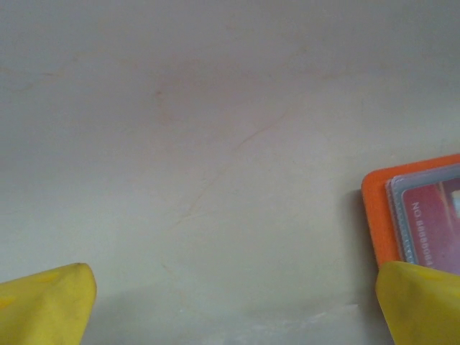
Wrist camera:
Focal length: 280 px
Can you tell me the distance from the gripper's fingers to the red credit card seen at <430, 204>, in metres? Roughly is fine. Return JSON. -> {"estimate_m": 0.08}
